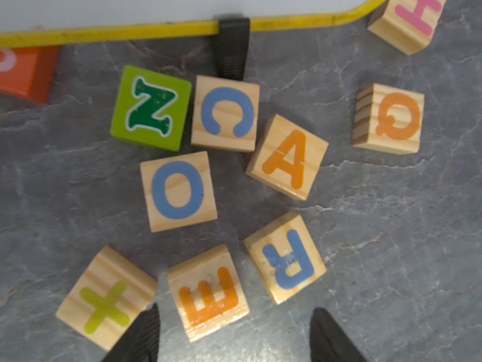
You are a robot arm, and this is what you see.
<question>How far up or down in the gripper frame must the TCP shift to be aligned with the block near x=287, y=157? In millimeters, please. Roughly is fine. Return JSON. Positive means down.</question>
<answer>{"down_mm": -33}</answer>
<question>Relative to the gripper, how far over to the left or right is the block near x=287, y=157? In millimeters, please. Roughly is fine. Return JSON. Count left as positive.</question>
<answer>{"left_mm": -30}</answer>
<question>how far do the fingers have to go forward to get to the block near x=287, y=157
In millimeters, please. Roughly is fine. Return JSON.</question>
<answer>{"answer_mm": 58}</answer>
